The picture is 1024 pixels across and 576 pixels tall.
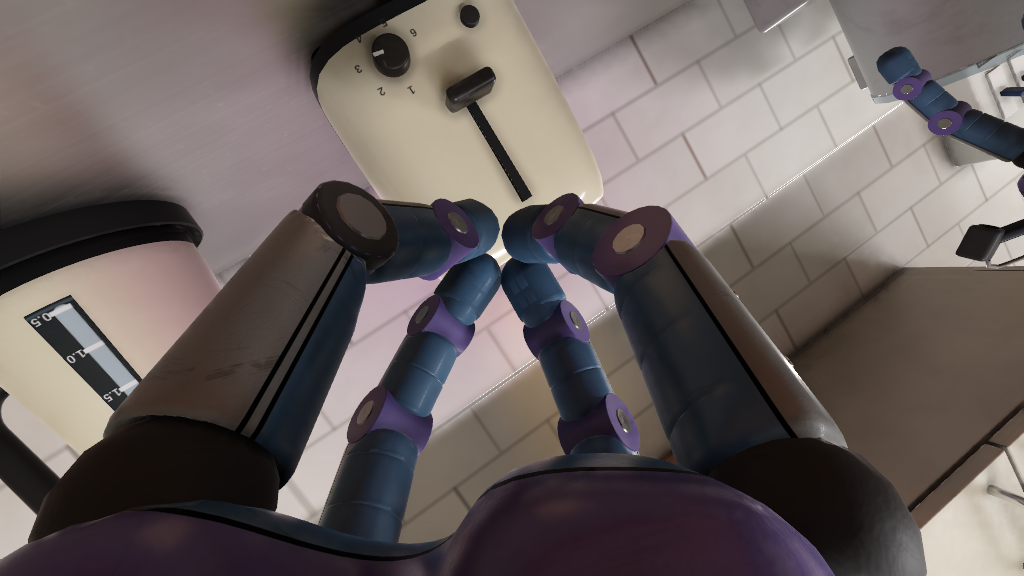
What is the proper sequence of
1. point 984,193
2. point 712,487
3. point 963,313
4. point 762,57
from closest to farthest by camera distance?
point 712,487 → point 963,313 → point 762,57 → point 984,193

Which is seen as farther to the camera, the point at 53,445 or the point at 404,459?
the point at 53,445

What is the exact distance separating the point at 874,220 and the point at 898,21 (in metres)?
0.49

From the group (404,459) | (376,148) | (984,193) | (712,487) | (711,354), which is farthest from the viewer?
(984,193)

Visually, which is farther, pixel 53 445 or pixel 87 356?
pixel 53 445

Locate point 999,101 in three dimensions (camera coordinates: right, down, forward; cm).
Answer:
(96.7, -37.0, 81.9)

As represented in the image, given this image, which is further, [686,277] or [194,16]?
[194,16]

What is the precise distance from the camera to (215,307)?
65mm

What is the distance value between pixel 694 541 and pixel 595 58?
838mm

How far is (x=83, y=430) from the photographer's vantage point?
0.29 metres

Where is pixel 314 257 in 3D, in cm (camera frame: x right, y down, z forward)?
(-3.7, -0.6, 7.7)

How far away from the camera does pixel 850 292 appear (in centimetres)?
86.8

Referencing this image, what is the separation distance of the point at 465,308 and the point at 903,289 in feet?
3.43

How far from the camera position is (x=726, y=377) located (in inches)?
2.41

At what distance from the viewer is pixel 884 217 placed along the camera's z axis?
879 millimetres

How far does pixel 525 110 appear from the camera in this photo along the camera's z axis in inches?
11.34

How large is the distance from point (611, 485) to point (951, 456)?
74.6cm

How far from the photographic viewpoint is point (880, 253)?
88.0cm

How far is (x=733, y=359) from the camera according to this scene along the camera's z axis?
63mm

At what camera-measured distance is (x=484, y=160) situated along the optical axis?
284mm

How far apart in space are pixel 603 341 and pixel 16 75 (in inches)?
28.37

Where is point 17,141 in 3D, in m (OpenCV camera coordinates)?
(-0.251, -0.074, 0.210)

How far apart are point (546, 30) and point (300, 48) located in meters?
0.32
